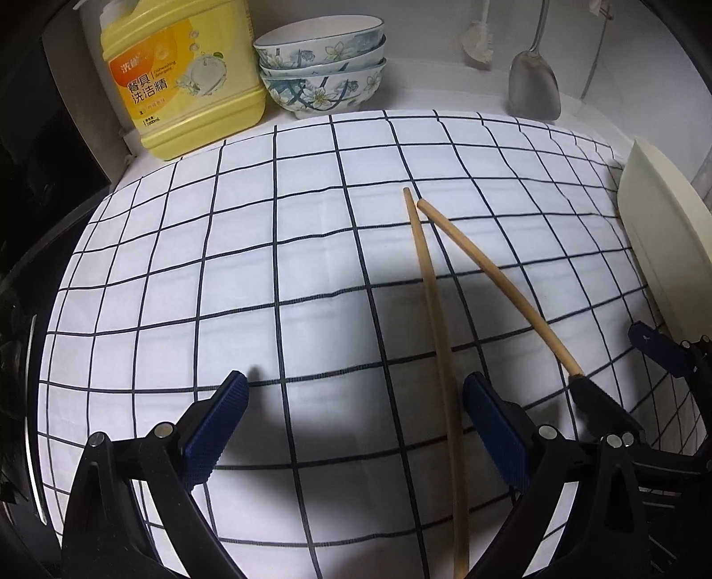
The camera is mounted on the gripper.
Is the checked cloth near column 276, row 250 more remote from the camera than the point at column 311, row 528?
yes
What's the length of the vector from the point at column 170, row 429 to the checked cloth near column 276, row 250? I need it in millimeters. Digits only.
110
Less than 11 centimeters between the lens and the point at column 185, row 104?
no
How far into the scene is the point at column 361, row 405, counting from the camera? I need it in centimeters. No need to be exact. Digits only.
11
